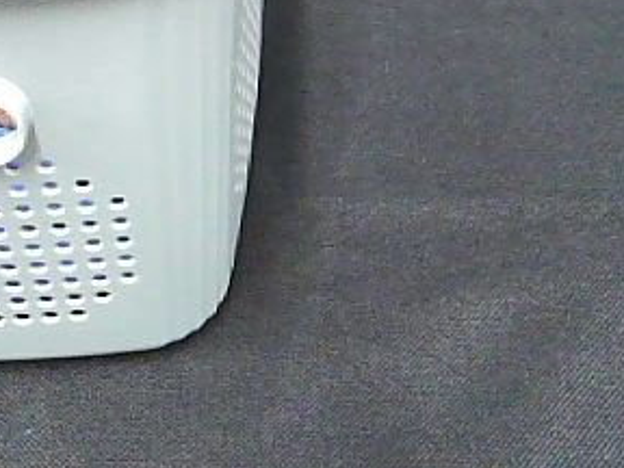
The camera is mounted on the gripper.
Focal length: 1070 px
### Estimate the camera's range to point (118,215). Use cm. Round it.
Its depth is about 35 cm.

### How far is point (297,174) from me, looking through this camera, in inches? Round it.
Maybe 19 in.

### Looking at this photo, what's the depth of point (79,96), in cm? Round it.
That's 30 cm.

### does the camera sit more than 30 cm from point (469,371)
yes

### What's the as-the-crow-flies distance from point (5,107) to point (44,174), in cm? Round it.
They're about 3 cm apart.

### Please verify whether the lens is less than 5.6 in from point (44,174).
no

